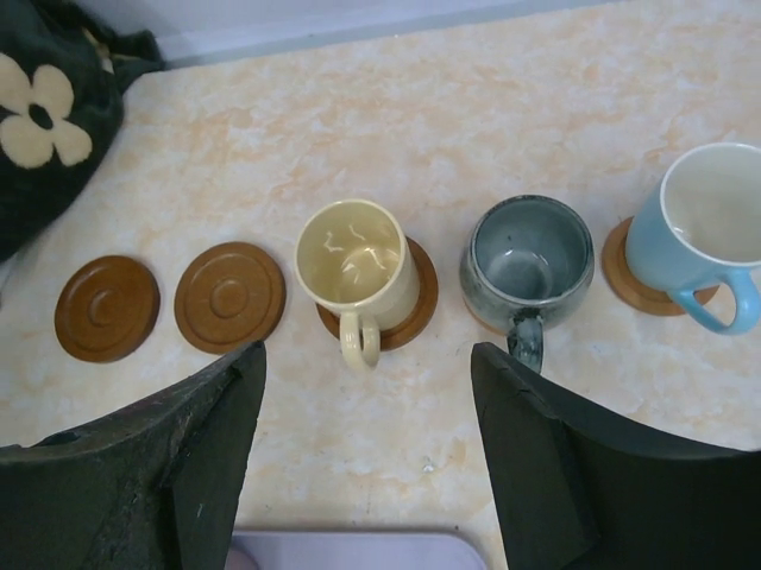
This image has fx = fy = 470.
How far does the hand have to reach forward to get level with the blue cup at column 696, row 230?

0.18 metres

How far does the hand have to reach forward to get level with the yellow cup at column 354, row 264?

0.20 metres

Is the yellow cup at column 354, row 264 left or right of the gripper, and by how much?

left by 0.02 metres

How far apart sideways are the gripper tips and the blue cup at column 696, row 230, and in what direction?

right by 0.25 metres

